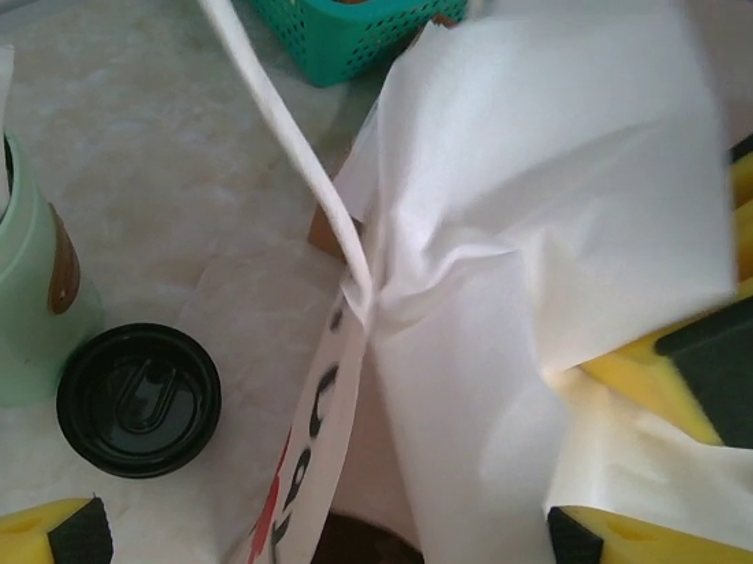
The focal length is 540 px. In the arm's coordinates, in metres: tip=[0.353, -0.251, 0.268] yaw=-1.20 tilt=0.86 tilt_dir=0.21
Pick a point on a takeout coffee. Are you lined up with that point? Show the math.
Takeout coffee: pixel (140, 399)
Going straight down, the gripper lands at: (245, 545)
Offset right in the image ≈ -0.069 m
Offset up in the image ≈ 0.082 m
Image right, in the arm's axes = (cos(yaw), sin(yaw)) = (cos(-1.20), sin(-1.20)) = (0.362, -0.932)
Image up, in the arm's axes = (-sin(yaw), cos(yaw)) = (0.932, 0.362)
Move = offset right × image right + offset up × image up = -0.069 × (0.362, -0.932) + 0.082 × (0.932, 0.362) = (0.051, 0.094) m
Goal = tip + move = (0.353, -0.251) + (0.051, 0.094) = (0.404, -0.157) m
Length of the move = √(0.051² + 0.094²) = 0.107 m
Lined up (within 0.02 m)? 0.107 ≥ 0.02, so no
